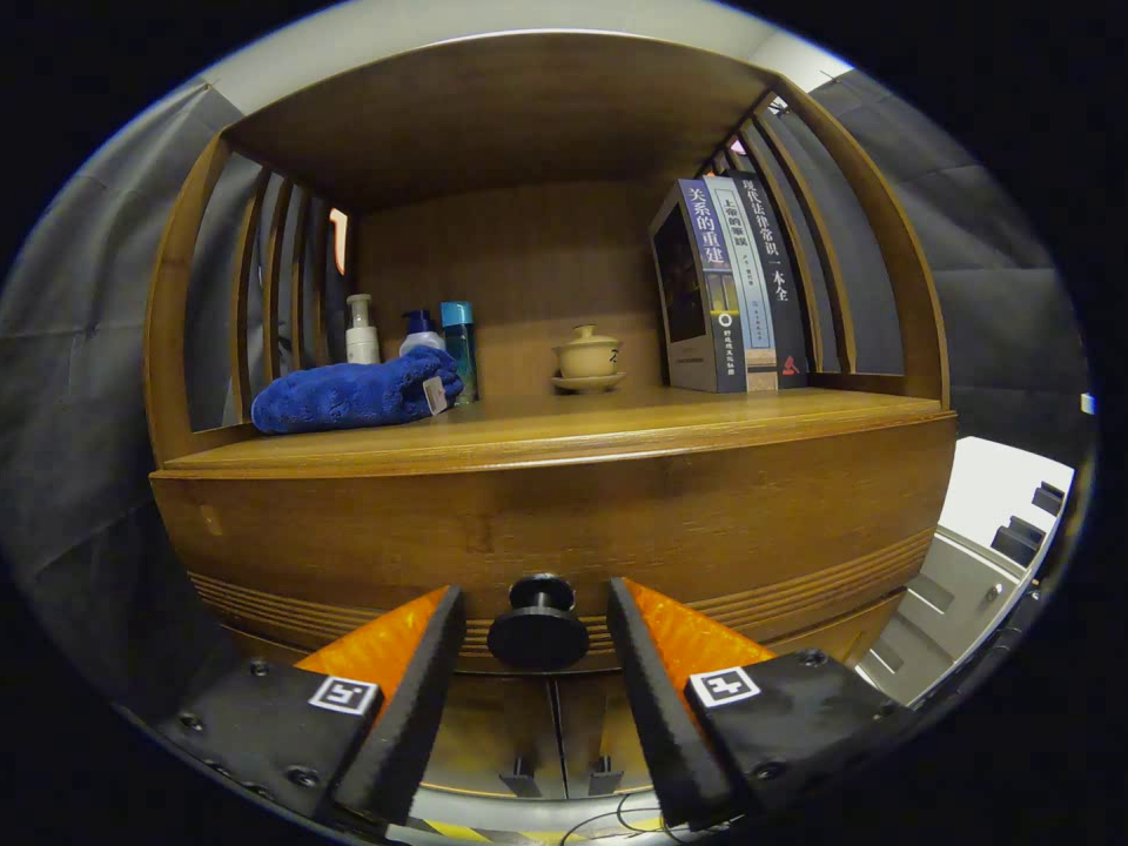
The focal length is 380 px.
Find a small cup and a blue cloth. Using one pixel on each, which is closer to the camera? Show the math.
Small cup: pixel (588, 356), depth ≈ 42.8 cm
Blue cloth: pixel (342, 395), depth ≈ 29.1 cm
Depths: 29.1 < 42.8
Closer: blue cloth
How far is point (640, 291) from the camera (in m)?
0.506
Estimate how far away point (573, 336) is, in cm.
52.4
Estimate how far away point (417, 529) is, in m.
0.166
